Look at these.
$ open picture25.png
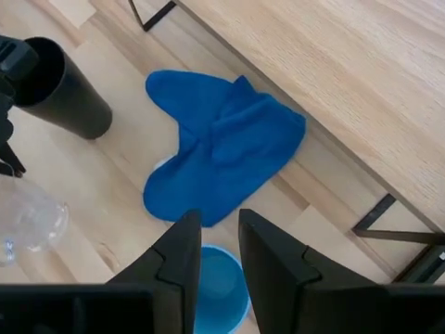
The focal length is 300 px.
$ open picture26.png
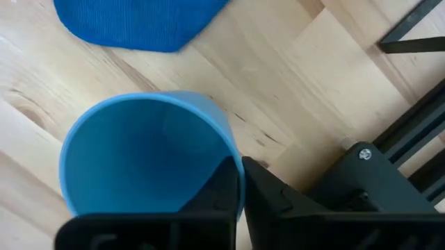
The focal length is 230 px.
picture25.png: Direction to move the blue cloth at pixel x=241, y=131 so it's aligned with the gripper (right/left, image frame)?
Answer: left
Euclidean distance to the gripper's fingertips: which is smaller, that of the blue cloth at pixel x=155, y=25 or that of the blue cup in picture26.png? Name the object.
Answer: the blue cup
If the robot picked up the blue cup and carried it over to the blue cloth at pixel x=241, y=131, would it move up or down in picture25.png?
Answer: up
